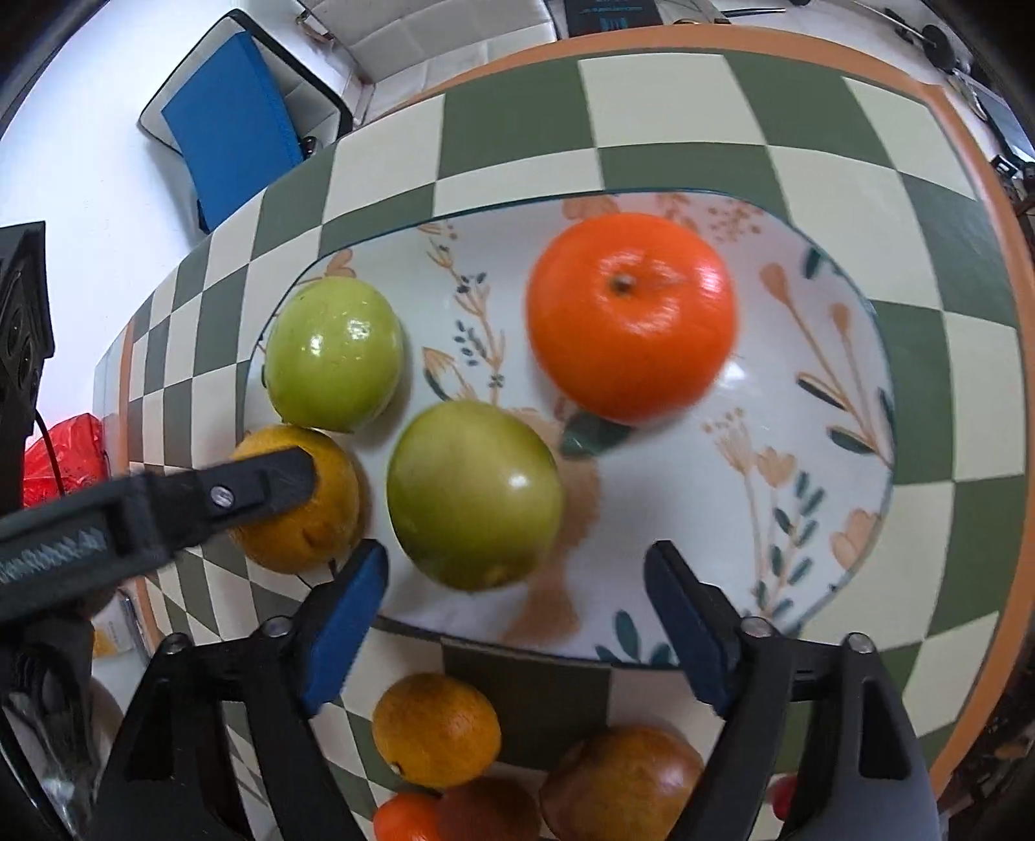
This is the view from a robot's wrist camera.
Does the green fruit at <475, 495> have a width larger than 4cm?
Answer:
yes
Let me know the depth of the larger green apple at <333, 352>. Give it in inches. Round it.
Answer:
It's 5in away.
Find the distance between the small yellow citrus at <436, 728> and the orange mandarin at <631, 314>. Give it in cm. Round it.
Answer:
They're about 16cm apart.
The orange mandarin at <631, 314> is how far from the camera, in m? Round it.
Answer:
Roughly 0.09m.
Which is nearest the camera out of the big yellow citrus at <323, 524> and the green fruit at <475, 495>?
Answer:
That's the green fruit.
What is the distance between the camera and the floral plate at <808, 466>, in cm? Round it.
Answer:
I'd say 11cm.
